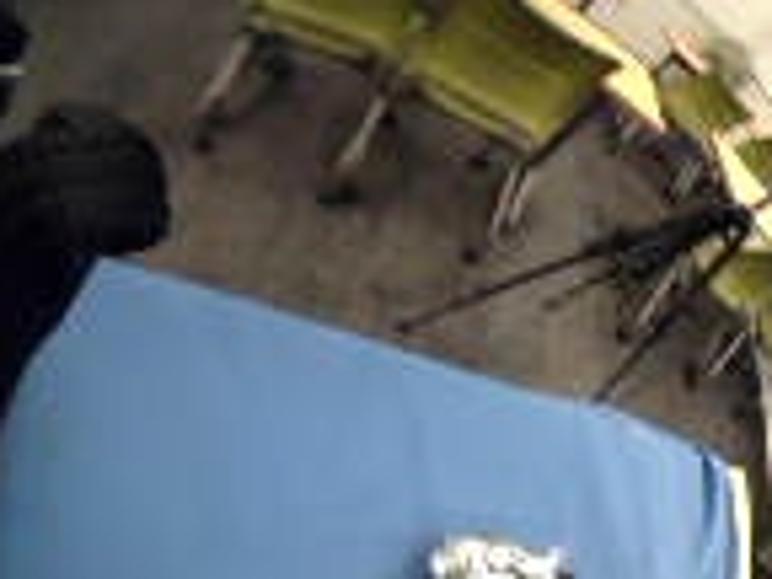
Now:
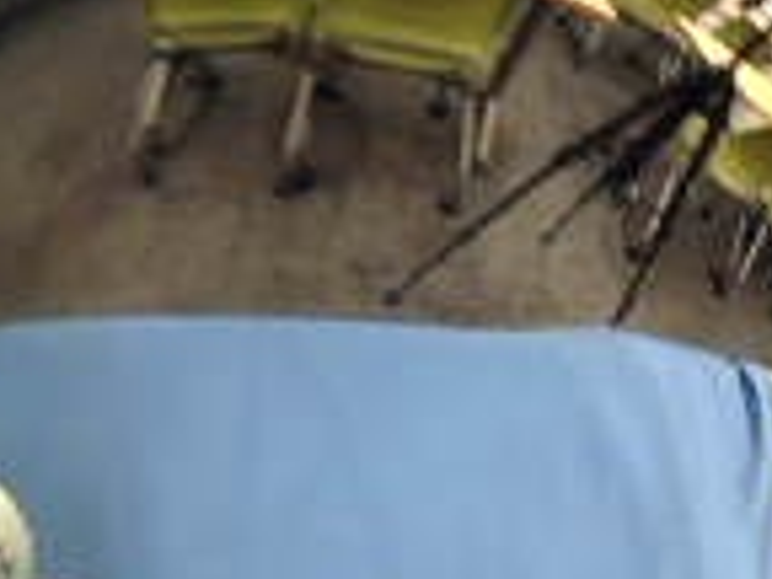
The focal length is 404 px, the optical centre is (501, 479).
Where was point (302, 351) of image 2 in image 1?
[394, 371]
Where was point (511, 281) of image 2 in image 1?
[513, 337]
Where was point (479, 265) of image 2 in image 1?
[489, 317]
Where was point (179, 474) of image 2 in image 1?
[272, 445]
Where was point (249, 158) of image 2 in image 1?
[301, 157]
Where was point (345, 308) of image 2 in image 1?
[359, 325]
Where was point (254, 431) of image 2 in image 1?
[345, 426]
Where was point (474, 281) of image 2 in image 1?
[481, 330]
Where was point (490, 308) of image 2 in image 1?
[489, 357]
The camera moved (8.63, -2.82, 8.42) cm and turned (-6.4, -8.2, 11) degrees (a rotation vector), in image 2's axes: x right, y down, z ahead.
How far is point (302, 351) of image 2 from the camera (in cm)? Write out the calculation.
Match in image 1: (394, 371)
Lens distortion: too large to triangulate
Depth by eye: about 29.6 cm
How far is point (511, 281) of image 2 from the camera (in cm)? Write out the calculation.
Match in image 1: (513, 337)
Lens distortion: too large to triangulate
Depth by eye: about 124.0 cm
